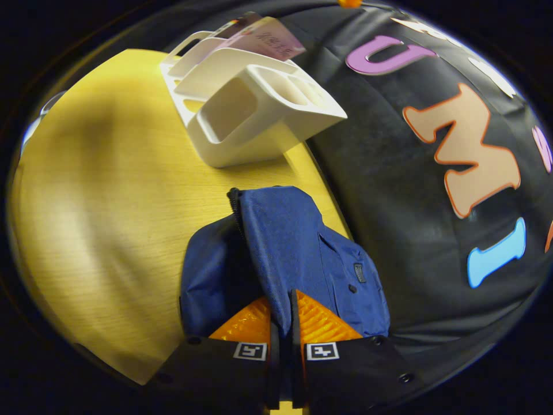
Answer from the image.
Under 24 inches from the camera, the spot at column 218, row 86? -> yep
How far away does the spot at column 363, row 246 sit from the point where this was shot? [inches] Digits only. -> 20.7
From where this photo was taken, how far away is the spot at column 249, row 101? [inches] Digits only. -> 6.4
